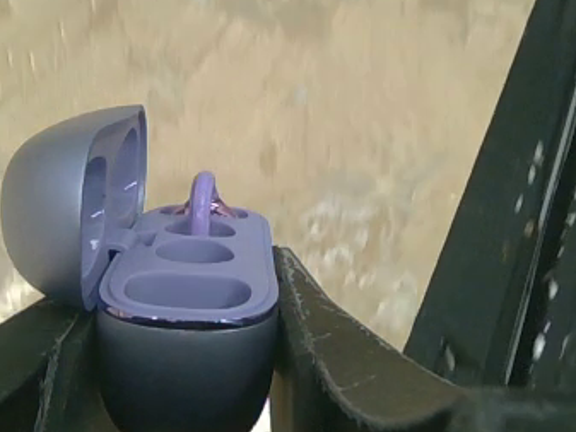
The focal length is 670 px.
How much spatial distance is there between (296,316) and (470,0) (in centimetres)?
24.8

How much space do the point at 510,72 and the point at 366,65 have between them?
0.07 m

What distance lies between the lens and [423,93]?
0.876 feet

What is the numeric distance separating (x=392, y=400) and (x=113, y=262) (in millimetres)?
52

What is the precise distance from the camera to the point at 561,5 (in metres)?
0.33

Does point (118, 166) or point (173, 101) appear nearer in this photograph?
point (118, 166)

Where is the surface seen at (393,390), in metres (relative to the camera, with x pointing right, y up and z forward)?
(0.011, -0.018, 0.074)

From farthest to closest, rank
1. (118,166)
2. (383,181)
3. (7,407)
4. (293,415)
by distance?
(383,181)
(118,166)
(293,415)
(7,407)

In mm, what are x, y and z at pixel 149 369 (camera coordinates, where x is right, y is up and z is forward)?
(-19, -21, 91)

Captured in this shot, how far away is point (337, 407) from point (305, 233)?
0.15 metres

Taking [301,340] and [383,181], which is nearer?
[301,340]

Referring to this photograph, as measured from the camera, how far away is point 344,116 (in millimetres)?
248

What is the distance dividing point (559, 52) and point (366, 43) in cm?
10.6

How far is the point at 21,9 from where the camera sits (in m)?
0.22

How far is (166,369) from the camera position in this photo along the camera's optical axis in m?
0.09

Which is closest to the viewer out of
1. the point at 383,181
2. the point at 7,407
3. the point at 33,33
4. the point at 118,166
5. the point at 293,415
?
the point at 7,407

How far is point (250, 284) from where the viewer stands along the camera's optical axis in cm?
10.0

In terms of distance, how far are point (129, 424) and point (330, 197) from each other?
0.468 ft

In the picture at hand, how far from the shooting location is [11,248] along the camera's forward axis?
3.65 inches

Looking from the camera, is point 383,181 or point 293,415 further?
point 383,181

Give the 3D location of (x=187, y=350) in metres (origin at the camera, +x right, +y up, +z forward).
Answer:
(-0.013, -0.018, 0.089)

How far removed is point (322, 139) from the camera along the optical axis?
0.787ft

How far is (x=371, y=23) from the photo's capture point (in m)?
0.27
